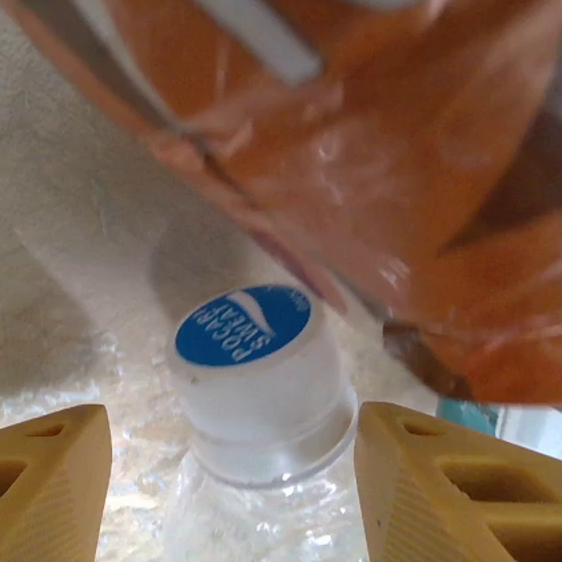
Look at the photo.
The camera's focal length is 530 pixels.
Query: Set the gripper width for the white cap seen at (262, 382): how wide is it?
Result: 0.027 meters.
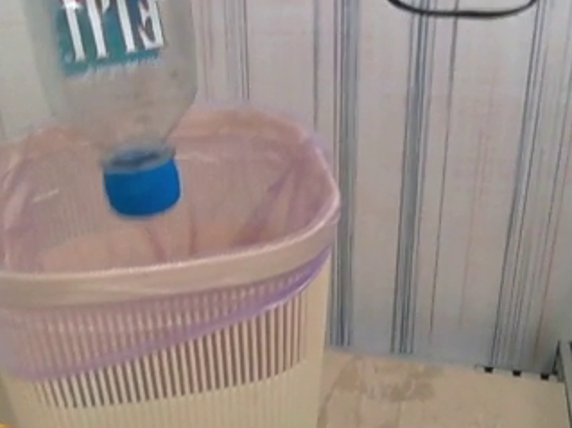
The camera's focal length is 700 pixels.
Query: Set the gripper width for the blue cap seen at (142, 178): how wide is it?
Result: 0.029 meters.
